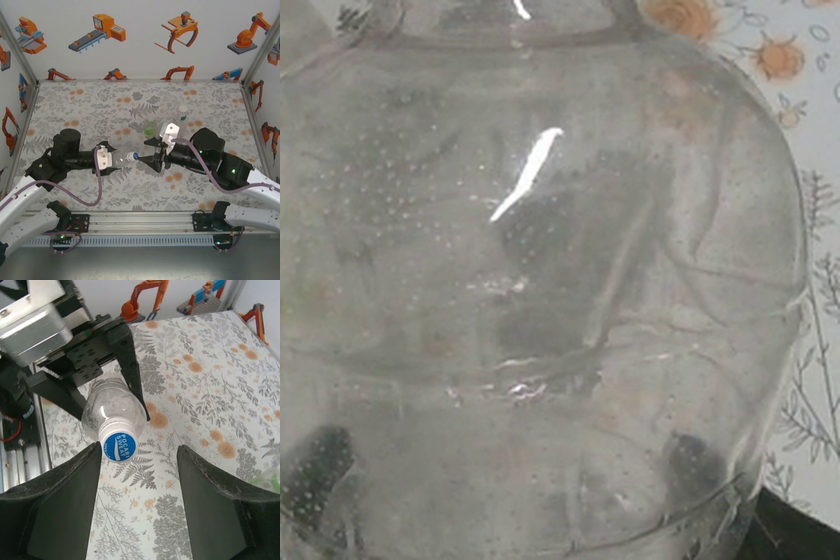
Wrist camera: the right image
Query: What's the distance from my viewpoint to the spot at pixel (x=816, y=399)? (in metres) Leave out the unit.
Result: 0.346
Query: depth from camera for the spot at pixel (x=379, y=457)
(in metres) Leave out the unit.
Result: 0.071
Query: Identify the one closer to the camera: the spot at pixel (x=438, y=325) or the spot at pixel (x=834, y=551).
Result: spot at pixel (x=438, y=325)
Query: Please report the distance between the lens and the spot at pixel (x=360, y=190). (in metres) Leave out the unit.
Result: 0.071
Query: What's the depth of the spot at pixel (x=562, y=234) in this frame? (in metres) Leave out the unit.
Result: 0.070
